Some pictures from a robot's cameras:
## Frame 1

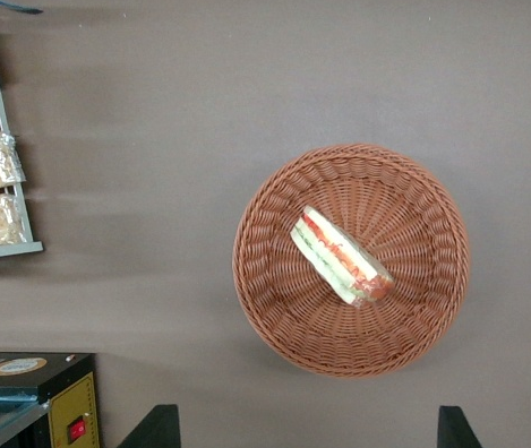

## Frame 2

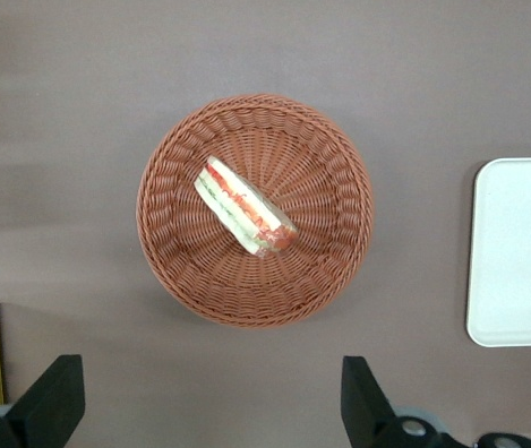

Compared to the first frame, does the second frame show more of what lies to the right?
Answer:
yes
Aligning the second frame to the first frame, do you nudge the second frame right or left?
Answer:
right
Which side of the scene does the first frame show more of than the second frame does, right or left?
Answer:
left
